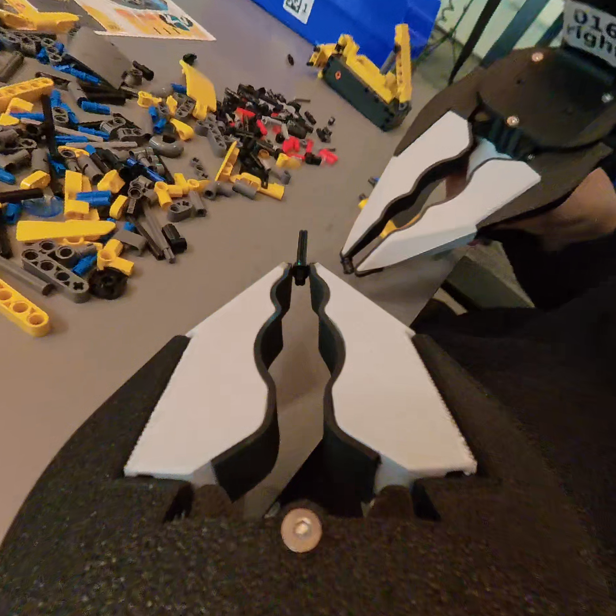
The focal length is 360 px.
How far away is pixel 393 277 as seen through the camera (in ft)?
0.867

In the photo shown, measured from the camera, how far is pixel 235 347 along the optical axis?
91mm

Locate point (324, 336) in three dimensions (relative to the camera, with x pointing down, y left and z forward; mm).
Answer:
(9, -5, 110)

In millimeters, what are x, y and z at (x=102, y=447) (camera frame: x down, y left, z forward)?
(26, 39, 67)

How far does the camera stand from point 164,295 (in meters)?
0.176

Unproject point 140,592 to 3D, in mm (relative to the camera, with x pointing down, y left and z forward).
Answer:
(36, 22, 46)

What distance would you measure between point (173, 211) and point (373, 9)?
1.403 feet

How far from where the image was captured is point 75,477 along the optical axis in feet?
0.204

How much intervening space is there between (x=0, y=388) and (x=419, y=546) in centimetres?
14.7

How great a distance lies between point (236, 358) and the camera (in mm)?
88

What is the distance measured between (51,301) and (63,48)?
21.6 centimetres

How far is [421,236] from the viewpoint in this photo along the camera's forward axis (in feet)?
0.617

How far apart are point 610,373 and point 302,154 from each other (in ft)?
0.868

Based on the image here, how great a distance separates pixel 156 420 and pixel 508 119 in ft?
0.712

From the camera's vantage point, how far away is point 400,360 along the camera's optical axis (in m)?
0.088

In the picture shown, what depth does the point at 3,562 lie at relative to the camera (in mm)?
52

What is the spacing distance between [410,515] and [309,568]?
0.060 ft

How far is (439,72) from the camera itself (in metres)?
4.074
